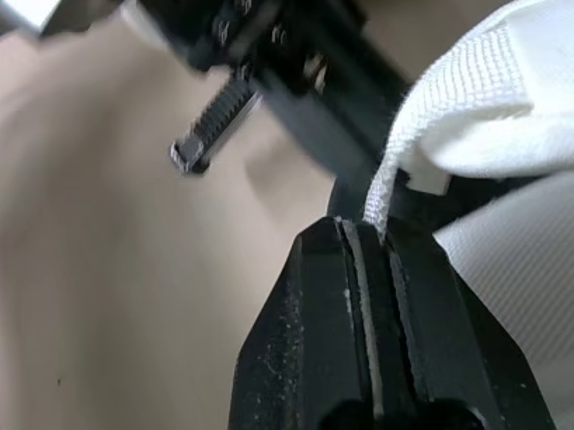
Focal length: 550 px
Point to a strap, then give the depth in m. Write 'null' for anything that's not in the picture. (519, 73), 0.076 metres
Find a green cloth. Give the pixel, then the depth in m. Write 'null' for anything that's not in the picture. null
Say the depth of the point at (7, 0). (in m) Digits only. 0.100
